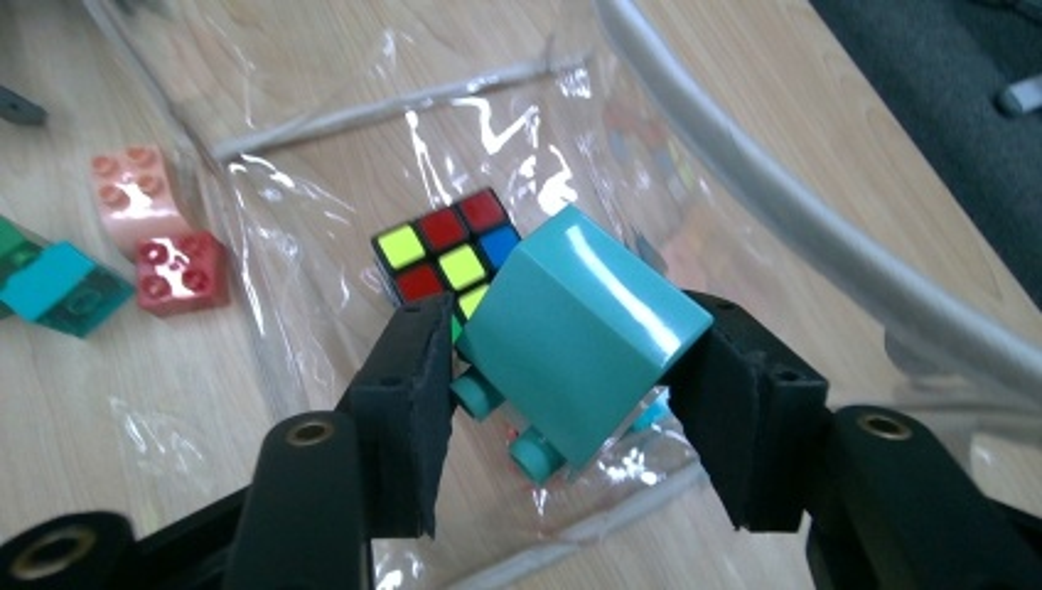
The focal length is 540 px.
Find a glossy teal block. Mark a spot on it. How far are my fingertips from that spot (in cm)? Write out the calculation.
Where the fingertips would meet: pixel (562, 326), depth ≈ 11.2 cm
Glossy teal block: pixel (581, 328), depth ≈ 8.3 cm
Forward = object depth - fingertip depth = 8.3 - 11.2 = -2.9 cm
Right of the fingertips ≈ 0.1 cm
Down from the fingertips ≈ -0.1 cm
Straight-line distance = √(forward² + right² + down²) = √((-2.9)² + 0.1² + (-0.1)²) = 2.9 cm
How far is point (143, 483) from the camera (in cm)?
22.8
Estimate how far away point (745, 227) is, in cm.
30.8
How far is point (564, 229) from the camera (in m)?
0.088
